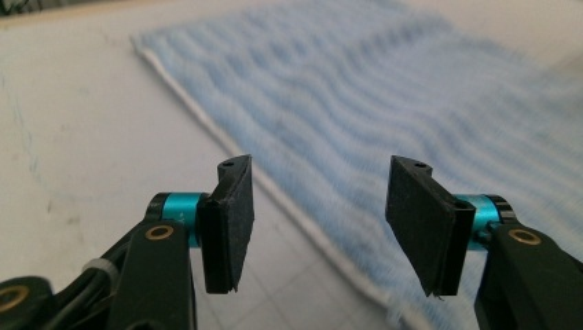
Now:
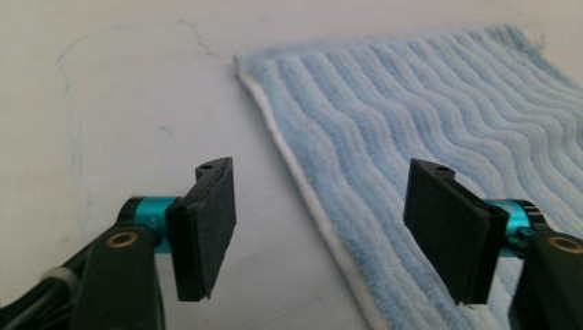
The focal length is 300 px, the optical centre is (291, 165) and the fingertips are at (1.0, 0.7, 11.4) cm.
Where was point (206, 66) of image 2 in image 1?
[111, 49]
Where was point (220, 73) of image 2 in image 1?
[122, 51]
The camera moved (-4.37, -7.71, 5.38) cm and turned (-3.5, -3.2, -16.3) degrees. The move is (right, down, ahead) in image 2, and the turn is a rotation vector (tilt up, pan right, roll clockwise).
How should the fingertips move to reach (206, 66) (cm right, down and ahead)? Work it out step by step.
In image 1: (111, 49)
Lens distortion: small
Corrected for the turn = (111, 49) rotated by (3.5, 3.2, 16.3) degrees = (170, -13)
Disparity in y = -13 - 66 = -79 px
Pixels from centre = -13 - 165 = -178 px
Depth = (focal length · move down - pixels from centre · move ahead) / disparity = (300 · (-7.71) - (-178) · 5.38) / (-79) = (-2313 - (-957.64)) / (-79) = -1355.36 / (-79) = 17.2 cm
Right of the camera = (x - centre x) · depth / focal length = (206 - 291) · 17.2 / 300 = -4.9 cm
Down from the camera = (y - centre y) · depth / focal length = (66 - 165) · 17.2 / 300 = -5.7 cm
From the fingertips = (right, down, depth) - fingertips = (-4.9, -5.7, 17.2) - (1.0, 0.7, 11.4) = (-5.9, -6.4, 5.8) cm
Is that point where the fingertips would close? no
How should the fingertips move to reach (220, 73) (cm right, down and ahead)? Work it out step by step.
In image 1: (122, 51)
Lens distortion: small
Corrected for the turn = (122, 51) rotated by (3.5, 3.2, 16.3) degrees = (180, -8)
Disparity in y = -8 - 73 = -81 px
Pixels from centre = -8 - 165 = -173 px
Depth = (focal length · move down - pixels from centre · move ahead) / disparity = (300 · (-7.71) - (-173) · 5.38) / (-81) = (-2313 - (-930.74)) / (-81) = -1382.26 / (-81) = 17.1 cm
Right of the camera = (x - centre x) · depth / focal length = (220 - 291) · 17.1 / 300 = -4.0 cm
Down from the camera = (y - centre y) · depth / focal length = (73 - 165) · 17.1 / 300 = -5.2 cm
From the fingertips = (right, down, depth) - fingertips = (-4.0, -5.2, 17.1) - (1.0, 0.7, 11.4) = (-5.0, -5.9, 5.7) cm
Is that point where the fingertips would close? no
